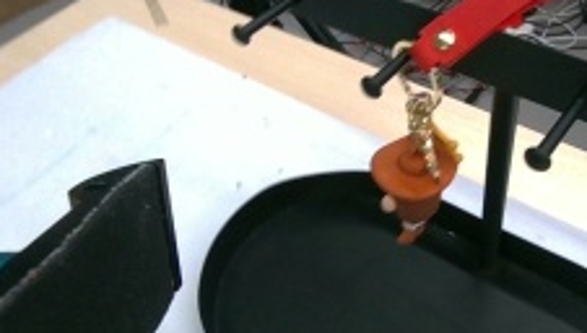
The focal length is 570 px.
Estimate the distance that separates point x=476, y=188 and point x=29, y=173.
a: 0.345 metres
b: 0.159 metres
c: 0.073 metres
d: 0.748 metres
a

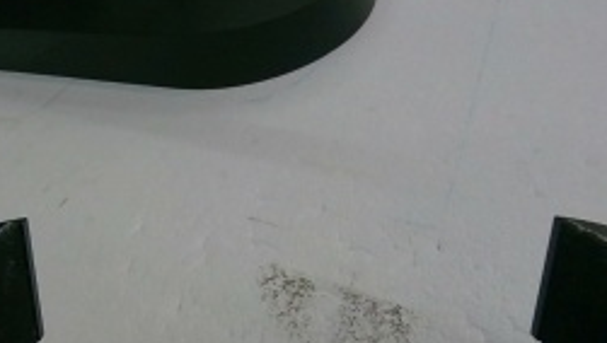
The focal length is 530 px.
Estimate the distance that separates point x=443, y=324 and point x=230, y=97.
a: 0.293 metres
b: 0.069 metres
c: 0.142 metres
c

